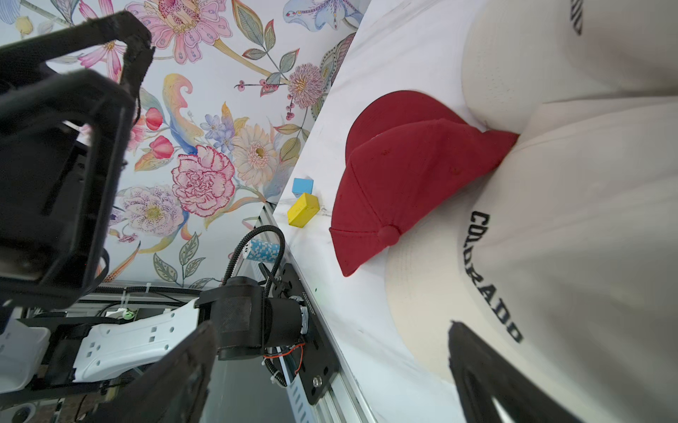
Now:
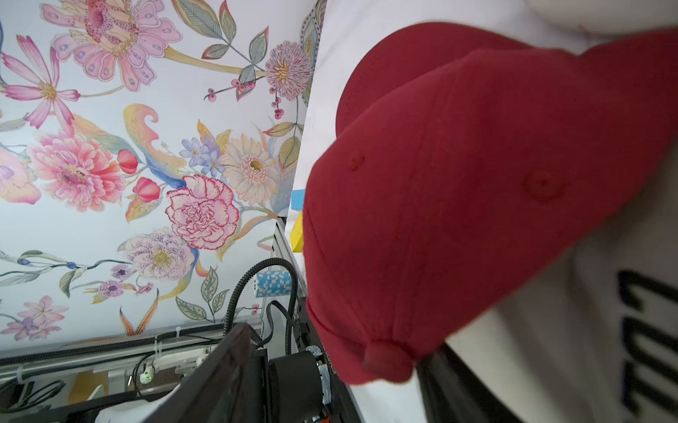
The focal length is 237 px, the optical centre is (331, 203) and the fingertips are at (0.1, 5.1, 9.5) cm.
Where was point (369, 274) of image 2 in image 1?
[388, 198]
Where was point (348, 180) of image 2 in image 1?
[380, 158]
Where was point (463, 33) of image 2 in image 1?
[438, 106]
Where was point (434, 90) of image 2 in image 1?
[423, 130]
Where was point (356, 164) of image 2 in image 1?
[385, 152]
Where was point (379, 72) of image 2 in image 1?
[387, 113]
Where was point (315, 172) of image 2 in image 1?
[358, 152]
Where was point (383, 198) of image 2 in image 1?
[398, 169]
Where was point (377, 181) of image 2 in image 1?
[396, 163]
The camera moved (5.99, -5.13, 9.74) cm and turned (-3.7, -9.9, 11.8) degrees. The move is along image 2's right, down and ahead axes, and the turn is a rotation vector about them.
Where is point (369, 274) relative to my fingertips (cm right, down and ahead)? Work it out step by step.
Same point in image 1: (388, 198)
Lens distortion: small
With the camera's turn undone = (388, 198) rotated by (3.7, 9.9, -11.8) degrees = (430, 165)
Parallax in y = 165 − 274 = -109 px
Pixels from centre = 165 − 203 = -38 px
Depth = (focal length × move down − pixels from centre × move ahead) / parallax = (237 × (-5.13) − (-38) × 9.74) / (-109) = (-1215.81 − (-370.12)) / (-109) = -845.69 / (-109) = 7.8 cm
Right of the camera = (x − centre x) × depth / focal length = (369 − 331) × 7.8 / 237 = 1.3 cm
Down from the camera = (y − centre y) × depth / focal length = (274 − 203) × 7.8 / 237 = 2.3 cm
Offset = (right, down, depth) − fingertips = (1.3, 2.3, 7.8) − (0.1, 5.1, 9.5) = (1.2, -2.8, -1.7) cm
Would closing now pinch that exact spot? no
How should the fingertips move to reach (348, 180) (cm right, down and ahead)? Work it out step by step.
Same point in image 1: (380, 158)
Lens distortion: small
With the camera's turn undone = (380, 158) rotated by (3.7, 9.9, -11.8) degrees = (413, 125)
Parallax in x = 413 − 348 = 65 px
Pixels from centre = 413 − 331 = 82 px
Depth = (focal length × move right − pixels from centre × move ahead) / parallax = (237 × 5.99 − 82 × 9.74) / 65 = (1419.63 − 798.68) / 65 = 620.95 / 65 = 9.6 cm
Right of the camera = (x − centre x) × depth / focal length = (348 − 331) × 9.6 / 237 = 0.7 cm
Down from the camera = (y − centre y) × depth / focal length = (180 − 203) × 9.6 / 237 = -0.9 cm
Offset = (right, down, depth) − fingertips = (0.7, -0.9, 9.6) − (0.1, 5.1, 9.5) = (0.6, -6.0, 0.1) cm
Would closing now pinch that exact spot? no
